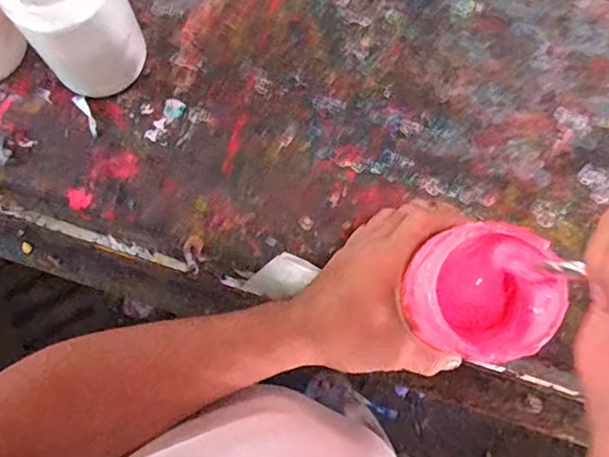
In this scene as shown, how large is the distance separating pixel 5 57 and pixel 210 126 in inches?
8.34

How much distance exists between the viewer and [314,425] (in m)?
0.40

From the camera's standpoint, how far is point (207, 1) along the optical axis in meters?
0.56

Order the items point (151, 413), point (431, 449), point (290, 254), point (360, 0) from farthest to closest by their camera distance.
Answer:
point (431, 449), point (360, 0), point (290, 254), point (151, 413)

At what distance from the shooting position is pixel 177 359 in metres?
0.38

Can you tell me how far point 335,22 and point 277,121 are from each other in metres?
0.12

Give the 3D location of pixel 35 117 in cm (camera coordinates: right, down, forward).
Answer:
(-27.5, -11.3, 52.7)

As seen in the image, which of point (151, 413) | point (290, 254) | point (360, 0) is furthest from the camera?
point (360, 0)

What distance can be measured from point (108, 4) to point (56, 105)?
15.1 centimetres

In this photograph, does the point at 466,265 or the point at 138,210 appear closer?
the point at 466,265

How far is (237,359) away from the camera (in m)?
0.39

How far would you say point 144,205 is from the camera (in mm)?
521

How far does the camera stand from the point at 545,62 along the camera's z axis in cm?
57.4

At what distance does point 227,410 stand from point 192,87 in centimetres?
31.9

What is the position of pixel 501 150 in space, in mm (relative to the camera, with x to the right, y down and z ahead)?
(193, -78, 549)

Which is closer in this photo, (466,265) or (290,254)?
(466,265)

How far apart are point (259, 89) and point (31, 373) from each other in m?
0.34

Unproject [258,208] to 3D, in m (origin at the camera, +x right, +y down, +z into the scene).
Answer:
(-0.047, -0.020, 0.527)

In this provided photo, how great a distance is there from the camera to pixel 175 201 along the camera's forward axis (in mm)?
522

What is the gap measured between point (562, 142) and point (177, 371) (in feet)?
1.42

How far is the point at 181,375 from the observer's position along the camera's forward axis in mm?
376

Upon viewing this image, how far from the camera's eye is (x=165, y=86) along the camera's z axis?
539mm

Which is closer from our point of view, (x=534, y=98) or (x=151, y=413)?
(x=151, y=413)
